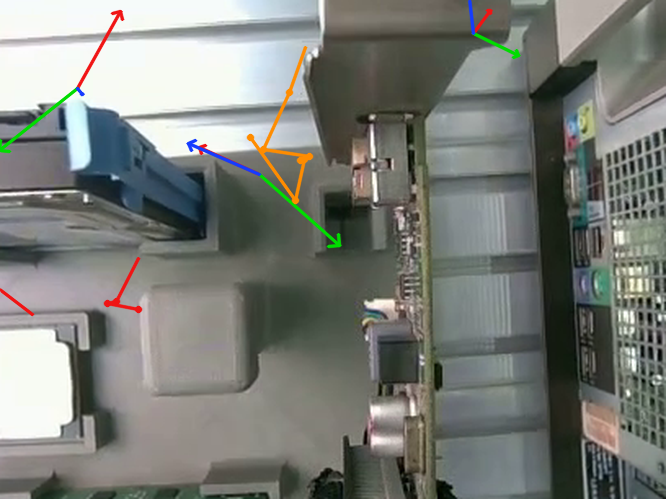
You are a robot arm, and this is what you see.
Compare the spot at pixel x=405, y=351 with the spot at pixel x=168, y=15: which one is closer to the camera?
spot at pixel x=405, y=351
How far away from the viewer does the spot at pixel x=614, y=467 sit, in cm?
28.7
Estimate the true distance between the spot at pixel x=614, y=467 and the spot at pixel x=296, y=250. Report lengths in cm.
18.0
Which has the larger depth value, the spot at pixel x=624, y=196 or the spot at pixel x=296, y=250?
spot at pixel x=296, y=250
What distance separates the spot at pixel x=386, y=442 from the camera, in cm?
12.9
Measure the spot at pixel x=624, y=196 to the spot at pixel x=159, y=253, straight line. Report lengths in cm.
18.6
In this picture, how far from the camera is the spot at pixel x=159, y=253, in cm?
27.2
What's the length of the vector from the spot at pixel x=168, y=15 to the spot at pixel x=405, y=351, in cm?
25.1
